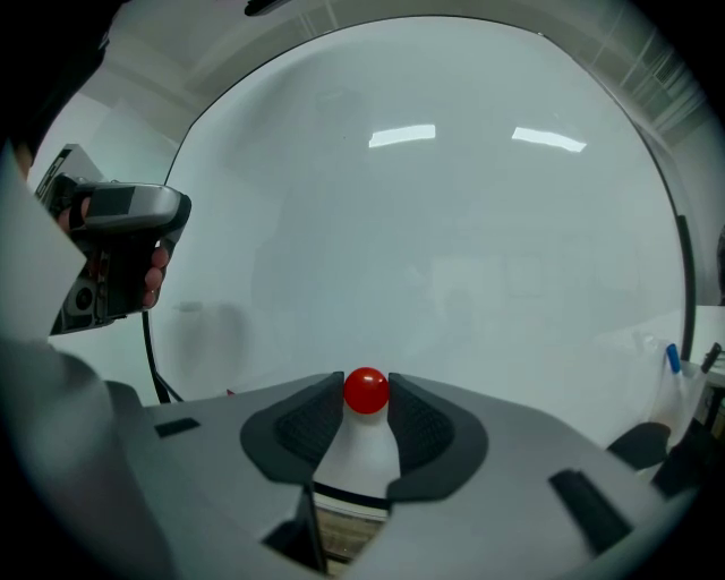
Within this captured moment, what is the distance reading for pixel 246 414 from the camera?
4.8 cm

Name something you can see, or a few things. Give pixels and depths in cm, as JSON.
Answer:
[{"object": "red ball magnet", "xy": [366, 390], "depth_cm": 10.2}]

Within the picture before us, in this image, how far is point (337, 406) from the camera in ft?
0.310

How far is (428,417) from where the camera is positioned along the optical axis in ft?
0.201

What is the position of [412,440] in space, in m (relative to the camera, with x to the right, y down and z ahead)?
(0.024, 0.076, 0.068)

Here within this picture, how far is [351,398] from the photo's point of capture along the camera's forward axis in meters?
0.102

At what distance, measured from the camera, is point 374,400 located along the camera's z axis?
10.1 centimetres

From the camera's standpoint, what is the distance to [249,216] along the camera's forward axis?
7.09 inches

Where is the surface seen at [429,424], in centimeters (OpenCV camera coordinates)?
(2.8, 5.8, 6.0)

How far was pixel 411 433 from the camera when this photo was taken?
7.0cm

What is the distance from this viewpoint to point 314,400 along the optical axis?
0.071 m
